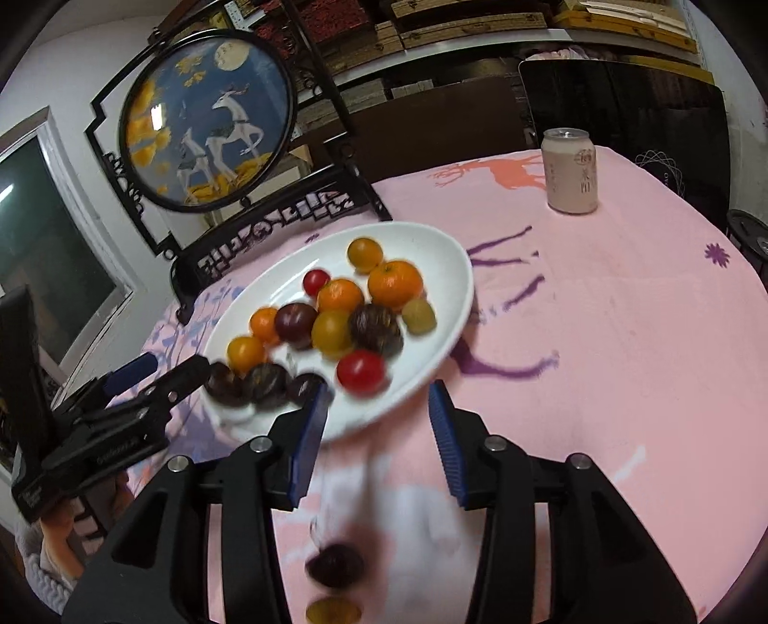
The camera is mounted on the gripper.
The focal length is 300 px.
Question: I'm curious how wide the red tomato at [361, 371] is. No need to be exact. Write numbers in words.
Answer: Three centimetres

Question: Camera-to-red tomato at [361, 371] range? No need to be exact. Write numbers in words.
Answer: Eighteen centimetres

